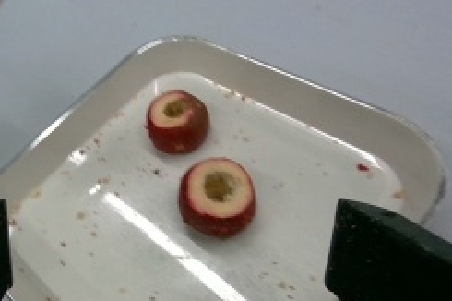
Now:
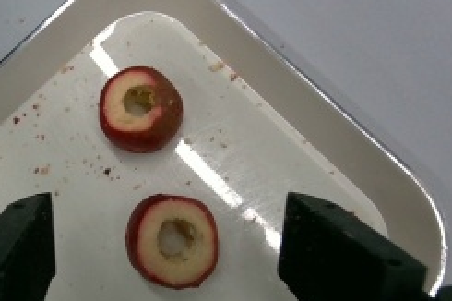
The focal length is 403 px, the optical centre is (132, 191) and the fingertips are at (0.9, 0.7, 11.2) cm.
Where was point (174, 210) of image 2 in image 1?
[213, 165]
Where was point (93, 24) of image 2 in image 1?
[136, 84]
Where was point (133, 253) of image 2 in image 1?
[185, 202]
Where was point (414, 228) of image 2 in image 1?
[412, 158]
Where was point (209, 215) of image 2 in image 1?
[242, 168]
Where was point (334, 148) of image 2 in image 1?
[332, 123]
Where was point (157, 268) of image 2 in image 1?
[207, 206]
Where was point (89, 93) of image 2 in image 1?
[137, 125]
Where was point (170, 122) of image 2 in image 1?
[201, 120]
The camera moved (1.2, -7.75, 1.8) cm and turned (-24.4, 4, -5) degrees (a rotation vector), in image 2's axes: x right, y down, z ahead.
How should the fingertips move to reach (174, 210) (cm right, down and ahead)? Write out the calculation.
Same point in image 1: (213, 165)
Lens distortion: small
Corrected for the turn = (213, 165) rotated by (24.4, -4, 5) degrees = (202, -15)
Shift in y = -15 - 210 = -225 px
Pixels from centre = -15 - 191 = -206 px
Depth = (focal length * move down - pixels from centre * move ahead) / shift = (403 * (-7.75) - (-206) * 1.8) / (-225) = (-3123.25 - (-370.8)) / (-225) = -2752.45 / (-225) = 12.2 cm
Right of the camera = (x - centre x) * depth / focal length = (174 - 132) * 12.2 / 403 = 1.3 cm
Down from the camera = (y - centre y) * depth / focal length = (210 - 191) * 12.2 / 403 = 0.6 cm
From the fingertips = (right, down, depth) - fingertips = (1.3, 0.6, 12.2) - (0.9, 0.7, 11.2) = (0.4, -0.1, 1.0) cm
Between the fingers? maybe
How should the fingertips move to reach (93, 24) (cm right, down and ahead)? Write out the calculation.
Same point in image 1: (136, 84)
Lens distortion: small
Corrected for the turn = (136, 84) rotated by (24.4, -4, 5) degrees = (125, -139)
Shift in y = -139 - 24 = -163 px
Pixels from centre = -139 - 191 = -330 px
Depth = (focal length * move down - pixels from centre * move ahead) / shift = (403 * (-7.75) - (-330) * 1.8) / (-163) = (-3123.25 - (-594)) / (-163) = -2529.25 / (-163) = 15.5 cm
Right of the camera = (x - centre x) * depth / focal length = (93 - 132) * 15.5 / 403 = -1.5 cm
Down from the camera = (y - centre y) * depth / focal length = (24 - 191) * 15.5 / 403 = -6.4 cm
From the fingertips = (right, down, depth) - fingertips = (-1.5, -6.4, 15.5) - (0.9, 0.7, 11.2) = (-2.4, -7.1, 4.3) cm
Between the fingers? no
